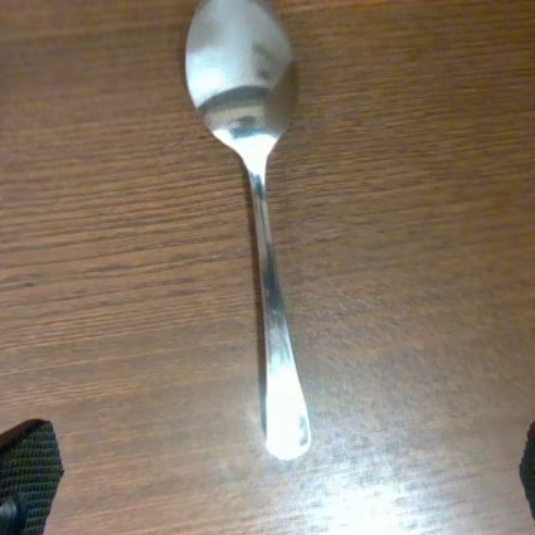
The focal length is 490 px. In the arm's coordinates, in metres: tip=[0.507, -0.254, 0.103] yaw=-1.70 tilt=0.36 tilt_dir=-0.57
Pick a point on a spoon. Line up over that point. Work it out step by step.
Spoon: at (241, 67)
Going straight down, the gripper lands at: (244, 322)
Offset right in the image ~ -0.003 m
Offset up in the image ~ 0.100 m
Image right, in the arm's axes = (cos(yaw), sin(yaw)) = (cos(-1.70), sin(-1.70)) = (-0.129, -0.992)
Image up, in the arm's axes = (-sin(yaw), cos(yaw)) = (0.992, -0.129)
Move = offset right * image right + offset up * image up = -0.003 * (-0.129, -0.992) + 0.100 * (0.992, -0.129) = (0.100, -0.010) m
Goal = tip + move = (0.507, -0.254) + (0.100, -0.010) = (0.607, -0.264) m
Length of the move = sqrt(0.100**2 + (-0.010)**2) = 0.100 m
Already lined up (within 0.02 m)? 0.100 >= 0.02, so no
